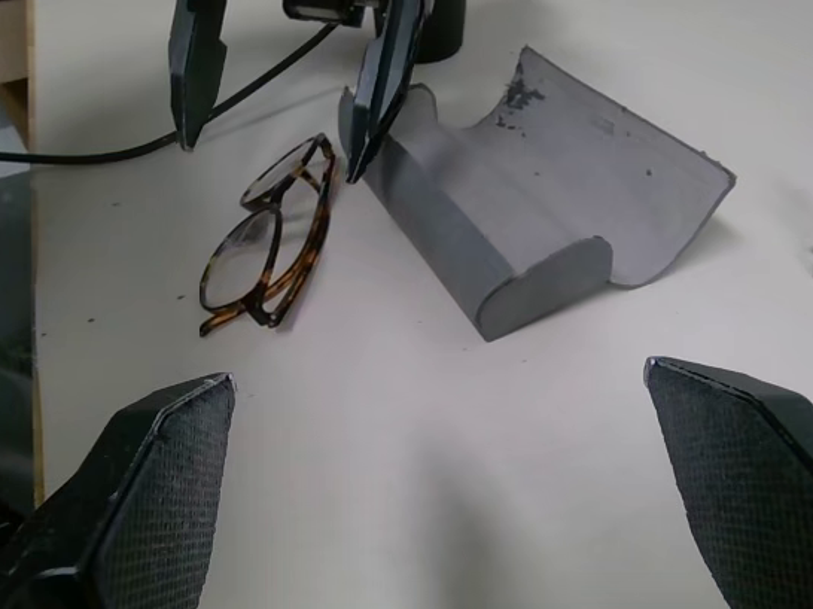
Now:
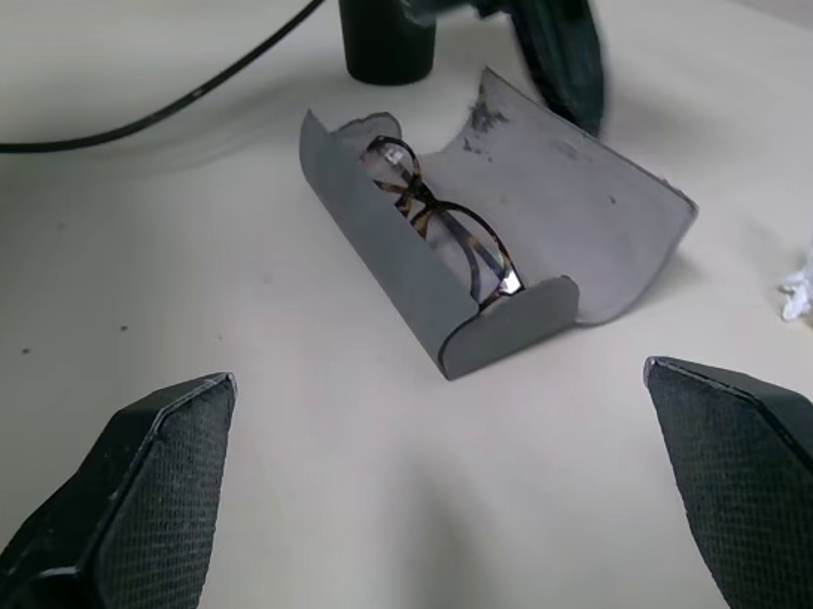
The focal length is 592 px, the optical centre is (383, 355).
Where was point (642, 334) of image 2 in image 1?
[676, 298]
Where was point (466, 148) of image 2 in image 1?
[500, 124]
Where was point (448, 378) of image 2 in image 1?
[486, 339]
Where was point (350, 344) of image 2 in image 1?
[392, 309]
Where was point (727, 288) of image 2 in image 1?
[760, 249]
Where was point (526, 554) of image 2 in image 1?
[564, 498]
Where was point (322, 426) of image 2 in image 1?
[368, 385]
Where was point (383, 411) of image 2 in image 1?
[425, 370]
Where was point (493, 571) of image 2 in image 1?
[533, 513]
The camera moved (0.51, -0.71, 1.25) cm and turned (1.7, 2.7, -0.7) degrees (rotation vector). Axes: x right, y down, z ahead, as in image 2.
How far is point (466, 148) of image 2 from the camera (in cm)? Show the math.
Match in image 1: (500, 124)
Lens distortion: small
Corrected for the turn = (500, 124) rotated by (-1.7, -2.7, 0.7) degrees = (473, 147)
Shift in x = 473 − 466 = 7 px, too small to triangulate
Estimated depth ≈ 32.2 cm
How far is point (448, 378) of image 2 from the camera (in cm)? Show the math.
Match in image 1: (486, 339)
Lens distortion: small
Corrected for the turn = (486, 339) rotated by (-1.7, -2.7, 0.7) degrees = (458, 358)
Shift in y = 358 − 378 = -20 px
Pixels from centre = 358 − 355 = 3 px
Depth = (focal length × move down − pixels from centre × move ahead) / shift = (592 × (-0.71) − 3 × 1.25) / (-20) = (-420.32 − 3.75) / (-20) = -424.07 / (-20) = 21.2 cm
